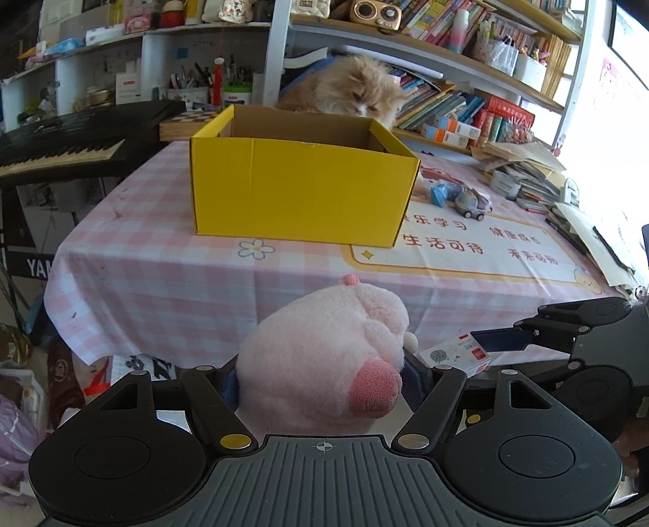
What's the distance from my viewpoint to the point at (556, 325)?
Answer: Approx. 16.0 cm
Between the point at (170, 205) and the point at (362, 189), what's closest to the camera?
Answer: The point at (362, 189)
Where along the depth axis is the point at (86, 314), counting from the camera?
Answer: Approx. 33.4 cm
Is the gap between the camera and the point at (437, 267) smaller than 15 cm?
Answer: No
